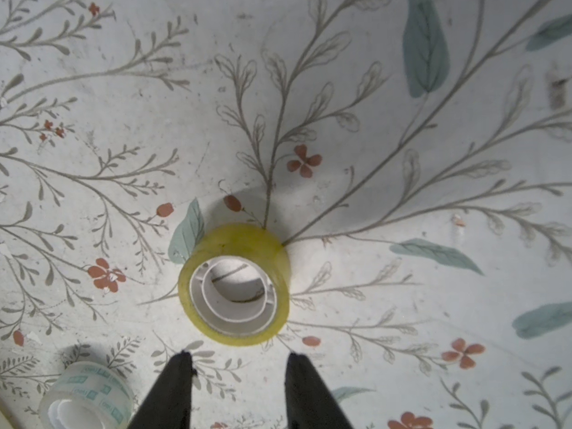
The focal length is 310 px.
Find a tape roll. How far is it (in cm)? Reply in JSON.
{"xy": [235, 276], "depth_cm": 14.0}
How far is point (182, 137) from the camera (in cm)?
12.4
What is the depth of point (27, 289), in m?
0.168
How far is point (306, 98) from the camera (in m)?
0.111
